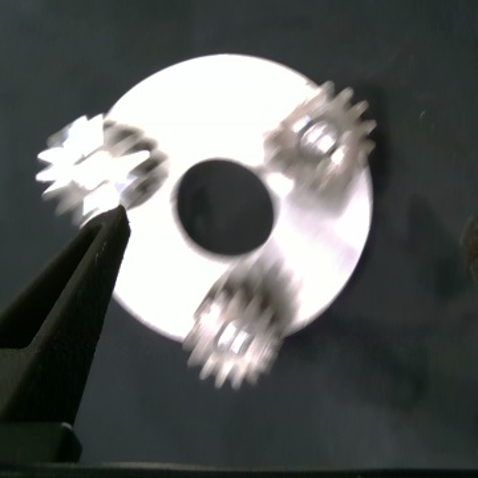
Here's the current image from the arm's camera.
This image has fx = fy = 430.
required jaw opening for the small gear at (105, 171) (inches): 1.7
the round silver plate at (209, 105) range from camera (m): 0.188
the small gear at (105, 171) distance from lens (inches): 6.7
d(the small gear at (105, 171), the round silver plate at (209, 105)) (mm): 53
